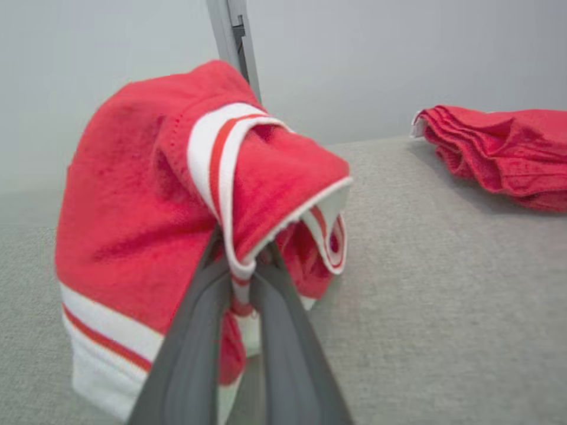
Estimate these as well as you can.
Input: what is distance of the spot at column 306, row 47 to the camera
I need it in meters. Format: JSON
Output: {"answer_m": 0.521}
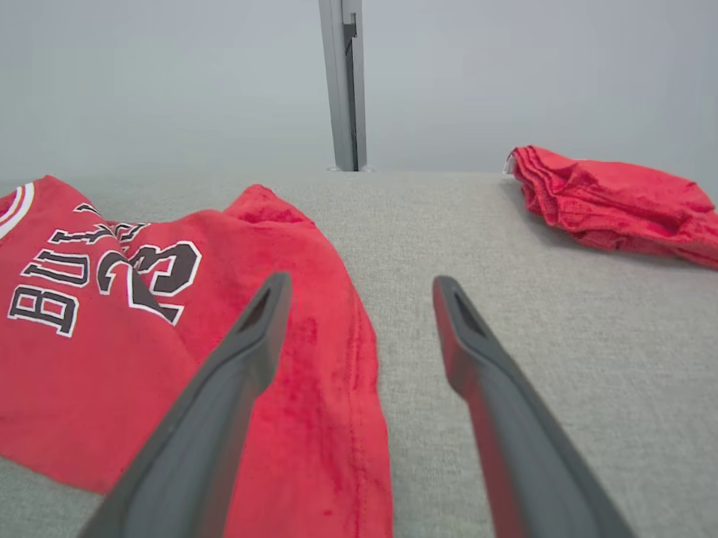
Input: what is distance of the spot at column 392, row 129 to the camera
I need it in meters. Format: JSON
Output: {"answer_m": 0.659}
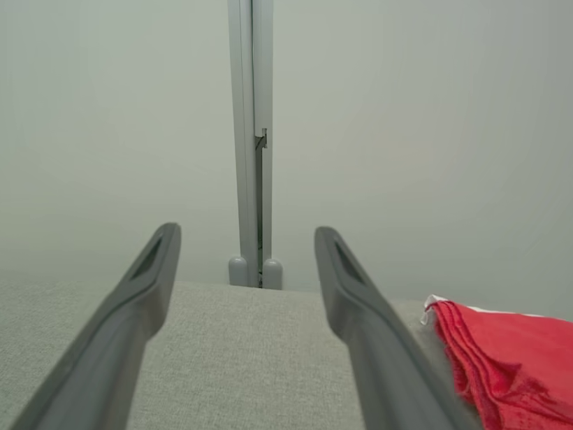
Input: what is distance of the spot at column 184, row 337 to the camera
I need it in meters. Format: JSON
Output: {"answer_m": 0.310}
